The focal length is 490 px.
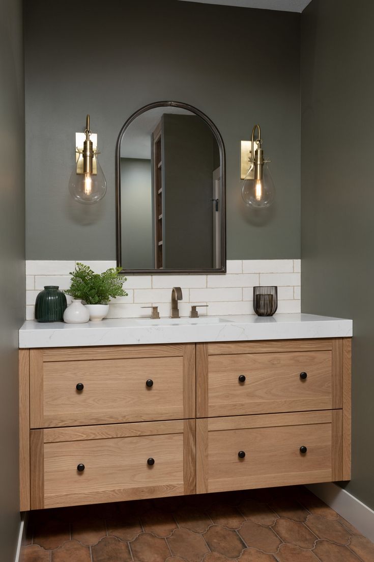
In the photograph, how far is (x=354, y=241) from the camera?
2.27 metres

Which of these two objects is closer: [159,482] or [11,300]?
[11,300]

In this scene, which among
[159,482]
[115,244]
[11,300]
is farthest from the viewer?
[115,244]

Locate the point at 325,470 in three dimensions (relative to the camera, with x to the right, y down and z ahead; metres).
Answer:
(0.65, 0.89, 2.28)

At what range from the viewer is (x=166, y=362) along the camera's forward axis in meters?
2.11

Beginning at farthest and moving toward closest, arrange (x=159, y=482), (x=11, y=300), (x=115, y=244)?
(x=115, y=244) → (x=159, y=482) → (x=11, y=300)

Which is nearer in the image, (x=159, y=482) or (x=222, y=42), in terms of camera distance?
(x=159, y=482)

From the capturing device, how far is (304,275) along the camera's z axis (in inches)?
111

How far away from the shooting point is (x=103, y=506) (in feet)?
7.98

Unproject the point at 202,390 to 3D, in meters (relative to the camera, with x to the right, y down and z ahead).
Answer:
(0.07, 0.48, 2.14)

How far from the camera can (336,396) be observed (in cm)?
230

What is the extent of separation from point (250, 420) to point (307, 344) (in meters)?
0.44

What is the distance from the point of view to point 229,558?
1964mm

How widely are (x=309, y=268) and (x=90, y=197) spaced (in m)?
1.26

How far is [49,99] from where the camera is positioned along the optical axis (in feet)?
8.27

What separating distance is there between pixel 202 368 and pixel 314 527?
0.89 m

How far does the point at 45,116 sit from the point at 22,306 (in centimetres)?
100

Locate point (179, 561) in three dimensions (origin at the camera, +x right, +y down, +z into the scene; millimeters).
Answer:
(-28, 1114, 1943)

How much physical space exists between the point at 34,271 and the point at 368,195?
5.43ft

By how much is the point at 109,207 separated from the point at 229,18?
1.28m

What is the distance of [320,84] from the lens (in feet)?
8.50

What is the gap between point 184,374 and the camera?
2.13 meters

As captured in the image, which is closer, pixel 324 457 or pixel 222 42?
pixel 324 457
